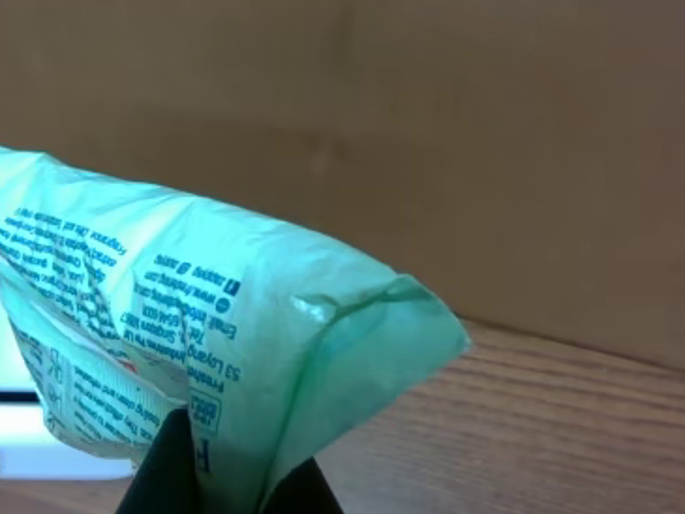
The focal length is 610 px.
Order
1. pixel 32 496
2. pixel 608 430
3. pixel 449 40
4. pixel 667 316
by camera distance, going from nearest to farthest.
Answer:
pixel 449 40, pixel 32 496, pixel 667 316, pixel 608 430

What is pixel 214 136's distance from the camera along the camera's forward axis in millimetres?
284

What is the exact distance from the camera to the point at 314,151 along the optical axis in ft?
0.920

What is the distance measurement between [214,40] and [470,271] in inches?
7.30

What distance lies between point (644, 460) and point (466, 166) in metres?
0.213

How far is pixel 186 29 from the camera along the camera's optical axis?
23.1 cm

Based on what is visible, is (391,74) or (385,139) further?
(385,139)

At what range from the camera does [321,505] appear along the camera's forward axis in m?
0.066

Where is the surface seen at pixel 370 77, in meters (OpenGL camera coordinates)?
(0.010, 0.070, -0.238)

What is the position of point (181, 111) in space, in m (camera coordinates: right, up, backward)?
(-0.075, 0.068, -0.274)

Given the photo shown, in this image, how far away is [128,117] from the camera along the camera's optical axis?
284 mm

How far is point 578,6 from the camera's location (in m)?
0.201

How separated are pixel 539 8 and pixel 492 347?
23.2 cm

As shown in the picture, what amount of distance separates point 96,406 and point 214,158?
0.212 metres

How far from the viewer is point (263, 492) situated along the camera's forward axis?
7.6 cm

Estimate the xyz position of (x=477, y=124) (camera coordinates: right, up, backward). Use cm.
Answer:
(5.2, 5.3, -25.1)

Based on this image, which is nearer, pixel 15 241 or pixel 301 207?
pixel 15 241

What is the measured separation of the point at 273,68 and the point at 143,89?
6.7 cm

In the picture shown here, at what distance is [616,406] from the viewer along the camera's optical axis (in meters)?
0.387

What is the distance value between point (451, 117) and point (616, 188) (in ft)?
0.251

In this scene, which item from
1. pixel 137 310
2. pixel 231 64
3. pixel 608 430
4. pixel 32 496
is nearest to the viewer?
pixel 137 310

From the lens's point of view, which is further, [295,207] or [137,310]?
[295,207]

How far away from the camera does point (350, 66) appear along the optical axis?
9.24 inches
